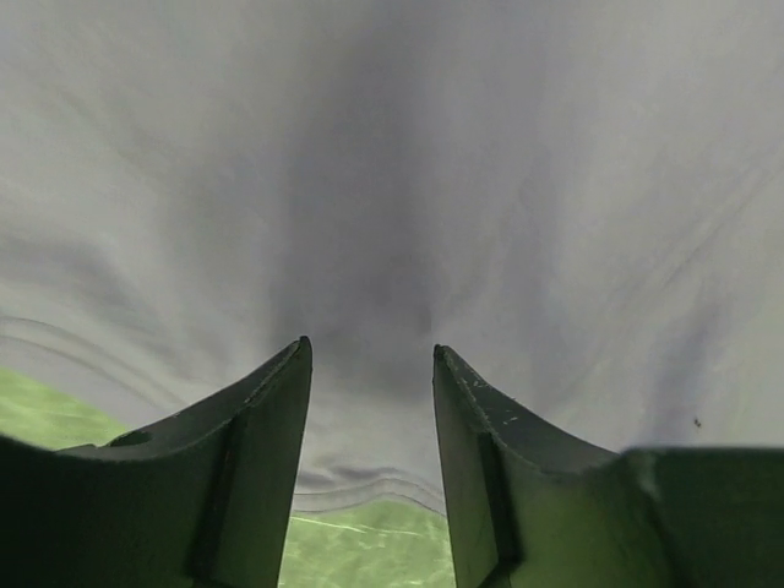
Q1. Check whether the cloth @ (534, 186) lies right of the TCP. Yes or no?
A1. Yes.

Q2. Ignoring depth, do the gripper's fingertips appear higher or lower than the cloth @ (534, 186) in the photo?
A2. Lower.

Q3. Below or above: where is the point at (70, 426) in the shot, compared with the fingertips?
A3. Below.

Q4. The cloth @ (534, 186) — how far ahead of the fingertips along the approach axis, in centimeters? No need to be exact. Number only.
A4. 4

